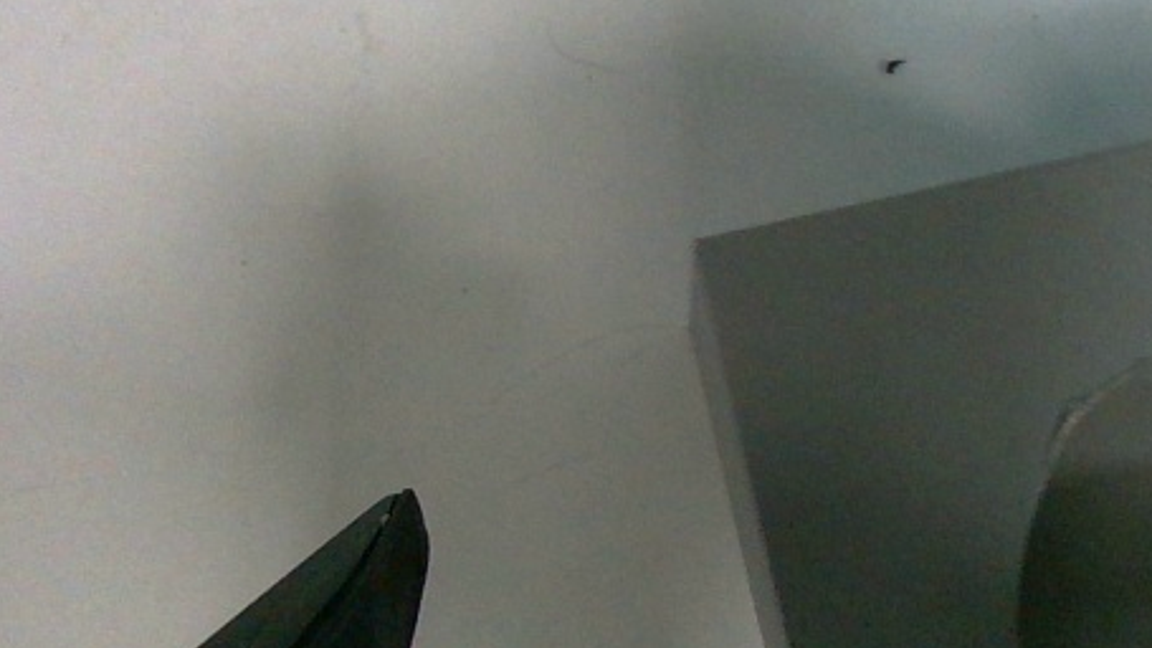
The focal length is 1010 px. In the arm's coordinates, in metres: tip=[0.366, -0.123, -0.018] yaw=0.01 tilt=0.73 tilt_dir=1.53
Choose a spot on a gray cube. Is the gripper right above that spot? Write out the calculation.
Gray cube: at (927, 327)
Spot straight below the gripper: (811, 505)
Offset right in the image ≈ 0.009 m
Offset up in the image ≈ 0.016 m
Image right, in the arm's axes = (cos(yaw), sin(yaw)) = (cos(0.01), sin(0.01)) = (1.000, 0.010)
Image up, in the arm's axes = (-sin(yaw), cos(yaw)) = (-0.010, 1.000)
Move = offset right × image right + offset up × image up = 0.009 × (1.000, 0.010) + 0.016 × (-0.010, 1.000) = (0.009, 0.016) m
Target = tip + move = (0.366, -0.123) + (0.009, 0.016) = (0.375, -0.107) m
Length of the move = √(0.009² + 0.016²) = 0.018 m
Lined up (within 0.02 m)? 0.018 < 0.02, so yes
